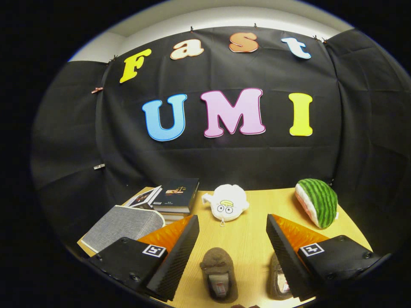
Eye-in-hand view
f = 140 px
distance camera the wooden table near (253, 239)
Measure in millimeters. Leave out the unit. 366
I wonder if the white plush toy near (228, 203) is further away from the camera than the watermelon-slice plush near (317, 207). Yep.
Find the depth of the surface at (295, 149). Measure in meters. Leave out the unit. 0.711
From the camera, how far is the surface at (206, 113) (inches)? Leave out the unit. 30.7
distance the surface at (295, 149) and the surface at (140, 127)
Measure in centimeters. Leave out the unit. 102.1
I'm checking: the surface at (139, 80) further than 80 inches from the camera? Nope.
